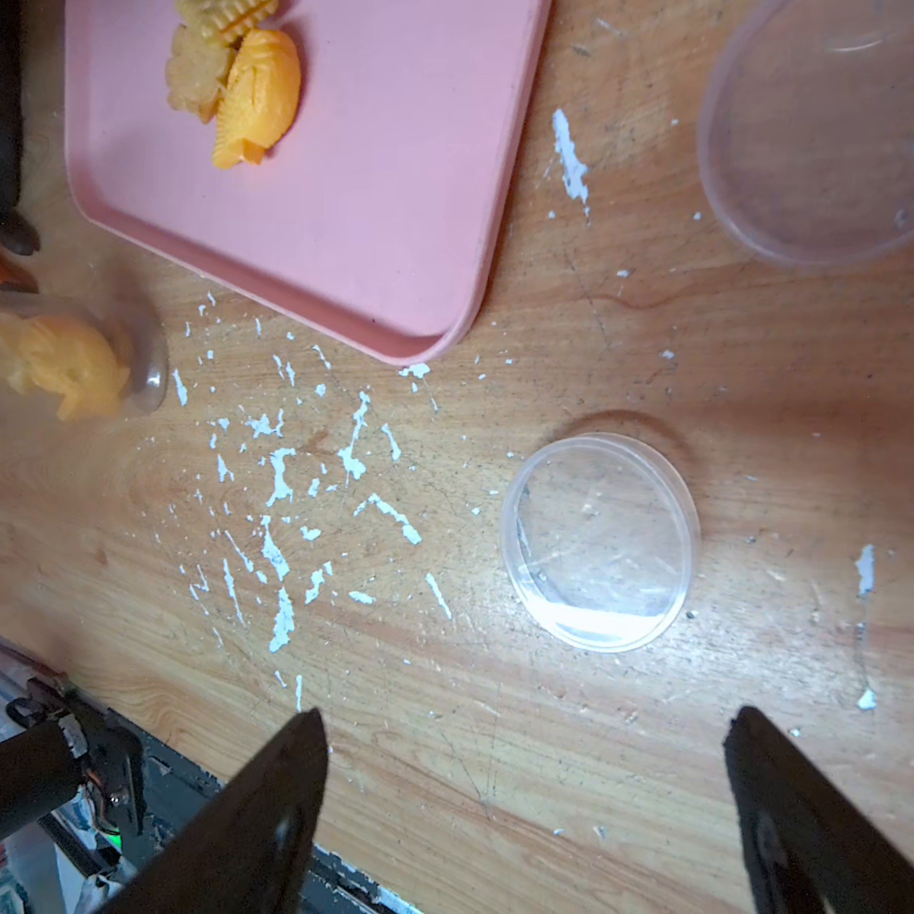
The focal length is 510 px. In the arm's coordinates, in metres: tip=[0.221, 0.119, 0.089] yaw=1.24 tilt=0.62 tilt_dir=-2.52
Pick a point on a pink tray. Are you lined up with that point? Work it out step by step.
Pink tray: at (353, 233)
Where the gripper would land if lowered vertically: (656, 589)
Gap right in the picture ≈ -0.128 m
Gap up in the picture ≈ 0.116 m
Picture right, in the arm's axes = (cos(yaw), sin(yaw)) = (cos(1.24), sin(1.24)) = (0.325, 0.946)
Picture up, in the arm's axes = (-sin(yaw), cos(yaw)) = (-0.946, 0.325)
Move = gap right × picture right + gap up × picture up = -0.128 × (0.325, 0.946) + 0.116 × (-0.946, 0.325) = (-0.151, -0.083) m
Target = tip + move = (0.221, 0.119) + (-0.151, -0.083) = (0.070, 0.036) m
Distance to move = √((-0.151)² + (-0.083)²) = 0.172 m
Lined up (within 0.02 m)? 0.172 ≥ 0.02, so no
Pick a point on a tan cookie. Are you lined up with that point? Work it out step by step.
Tan cookie: at (196, 71)
Where the gripper would land if lowered vertically: (656, 589)
Gap right in the picture ≈ -0.203 m
Gap up in the picture ≈ 0.185 m
Picture right, in the arm's axes = (cos(yaw), sin(yaw)) = (cos(1.24), sin(1.24)) = (0.325, 0.946)
Picture up, in the arm's axes = (-sin(yaw), cos(yaw)) = (-0.946, 0.325)
Move = gap right × picture right + gap up × picture up = -0.203 × (0.325, 0.946) + 0.185 × (-0.946, 0.325) = (-0.241, -0.132) m
Target = tip + move = (0.221, 0.119) + (-0.241, -0.132) = (-0.020, -0.013) m
Distance to move = √((-0.241)² + (-0.132)²) = 0.275 m
Lined up (within 0.02 m)? 0.275 ≥ 0.02, so no
